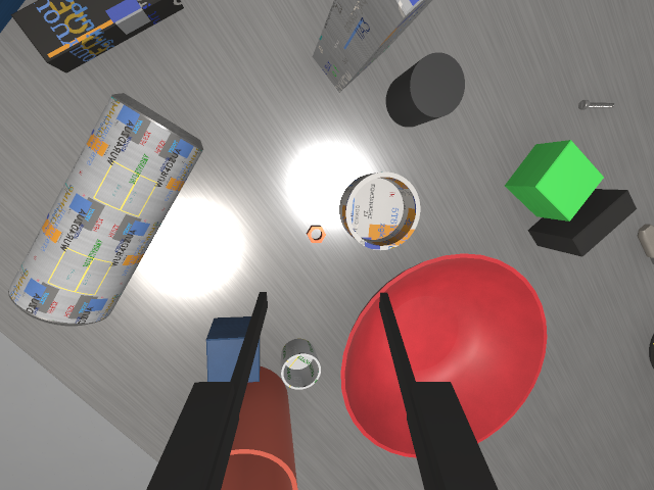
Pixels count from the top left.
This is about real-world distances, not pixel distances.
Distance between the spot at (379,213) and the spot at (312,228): 56 mm
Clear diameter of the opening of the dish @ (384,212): 50 mm
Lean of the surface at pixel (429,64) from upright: 90°
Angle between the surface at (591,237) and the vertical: 90°
